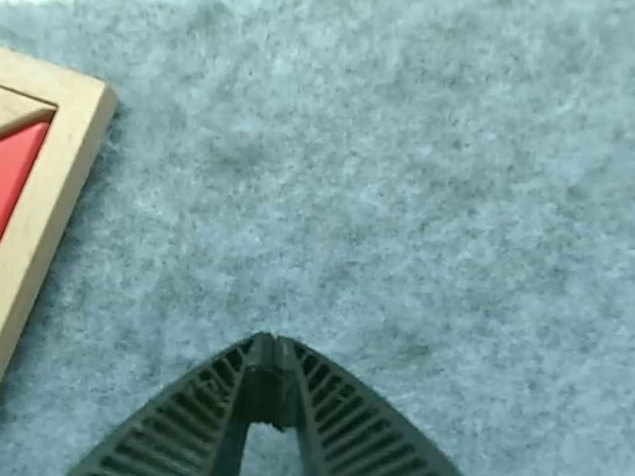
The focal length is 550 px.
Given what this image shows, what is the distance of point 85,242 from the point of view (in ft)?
0.469

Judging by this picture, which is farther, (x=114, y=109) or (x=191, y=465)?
(x=114, y=109)

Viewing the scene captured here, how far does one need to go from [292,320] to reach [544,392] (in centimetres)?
6.2

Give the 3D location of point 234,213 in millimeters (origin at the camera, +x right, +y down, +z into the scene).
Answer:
(-21, -6, 142)

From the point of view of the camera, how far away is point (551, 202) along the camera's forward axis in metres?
0.140

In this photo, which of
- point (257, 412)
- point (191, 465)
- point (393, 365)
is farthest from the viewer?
point (393, 365)

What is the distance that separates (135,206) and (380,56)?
7.6 centimetres

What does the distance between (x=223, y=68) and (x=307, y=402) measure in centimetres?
9.2

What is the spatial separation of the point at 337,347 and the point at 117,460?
6.1 cm

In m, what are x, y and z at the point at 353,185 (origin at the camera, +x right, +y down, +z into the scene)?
(0.009, -0.013, 0.143)

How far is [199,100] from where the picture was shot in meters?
0.148

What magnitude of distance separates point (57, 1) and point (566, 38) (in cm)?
13.8

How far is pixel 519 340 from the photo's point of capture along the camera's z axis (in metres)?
0.135

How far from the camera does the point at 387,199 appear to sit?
142 mm

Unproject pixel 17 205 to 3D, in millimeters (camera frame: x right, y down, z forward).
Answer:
(-73, -8, 136)

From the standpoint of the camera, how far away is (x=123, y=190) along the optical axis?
14.5 cm

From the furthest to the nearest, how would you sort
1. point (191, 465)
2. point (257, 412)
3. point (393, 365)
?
point (393, 365)
point (257, 412)
point (191, 465)

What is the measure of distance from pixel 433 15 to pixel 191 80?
67 mm

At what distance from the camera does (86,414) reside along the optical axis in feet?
0.444

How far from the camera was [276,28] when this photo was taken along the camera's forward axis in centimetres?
15.1

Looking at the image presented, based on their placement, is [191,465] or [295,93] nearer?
[191,465]

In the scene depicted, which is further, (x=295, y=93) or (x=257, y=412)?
(x=295, y=93)

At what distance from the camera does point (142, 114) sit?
0.148 metres
